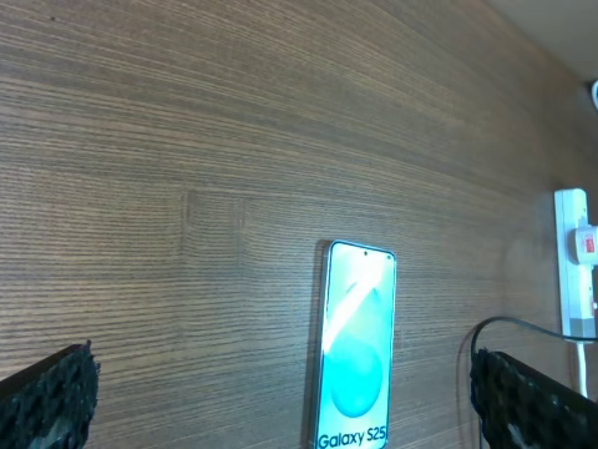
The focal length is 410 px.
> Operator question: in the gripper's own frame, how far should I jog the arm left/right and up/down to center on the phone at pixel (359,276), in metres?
right 0.049 metres / down 0.089 metres
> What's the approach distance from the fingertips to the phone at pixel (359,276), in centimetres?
17.6 centimetres
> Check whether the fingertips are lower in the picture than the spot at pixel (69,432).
no
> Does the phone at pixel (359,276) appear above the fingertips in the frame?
yes
